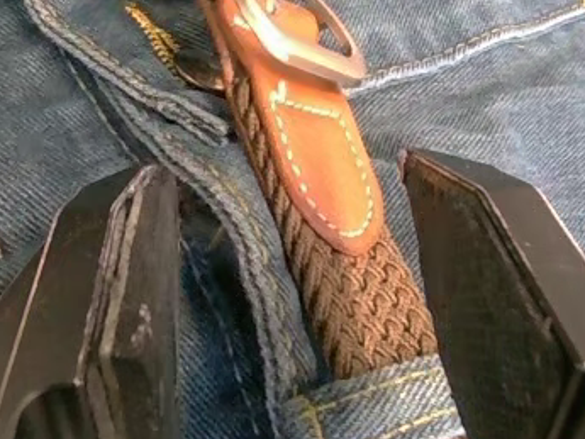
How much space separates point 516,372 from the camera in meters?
0.07

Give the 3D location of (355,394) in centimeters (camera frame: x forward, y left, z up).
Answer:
(10.5, -0.9, -2.7)

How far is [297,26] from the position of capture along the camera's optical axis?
126 millimetres

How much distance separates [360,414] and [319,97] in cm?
5.5

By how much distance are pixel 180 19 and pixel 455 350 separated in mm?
86

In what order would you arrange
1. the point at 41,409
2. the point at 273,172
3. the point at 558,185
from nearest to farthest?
the point at 41,409 < the point at 273,172 < the point at 558,185

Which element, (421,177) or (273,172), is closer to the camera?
(421,177)

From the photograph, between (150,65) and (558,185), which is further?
(558,185)

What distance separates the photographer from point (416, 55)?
0.17 metres

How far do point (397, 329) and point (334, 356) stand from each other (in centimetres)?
1.2

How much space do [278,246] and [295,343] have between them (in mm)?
16

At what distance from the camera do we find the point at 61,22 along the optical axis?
0.12 meters

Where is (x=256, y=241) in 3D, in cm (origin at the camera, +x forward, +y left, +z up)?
(11.0, 0.6, -0.4)

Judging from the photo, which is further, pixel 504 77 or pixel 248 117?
pixel 504 77

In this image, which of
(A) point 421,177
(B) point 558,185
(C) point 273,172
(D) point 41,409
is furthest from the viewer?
(B) point 558,185

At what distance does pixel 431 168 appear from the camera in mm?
91

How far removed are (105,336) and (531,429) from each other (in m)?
0.04

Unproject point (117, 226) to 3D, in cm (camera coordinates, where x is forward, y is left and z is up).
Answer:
(7.3, 1.9, -0.1)

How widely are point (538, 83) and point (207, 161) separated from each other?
0.347ft

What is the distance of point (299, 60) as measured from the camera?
0.381 ft

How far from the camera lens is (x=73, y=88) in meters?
0.12

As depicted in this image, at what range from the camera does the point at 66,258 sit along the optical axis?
6.8cm

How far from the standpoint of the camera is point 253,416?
0.11 meters
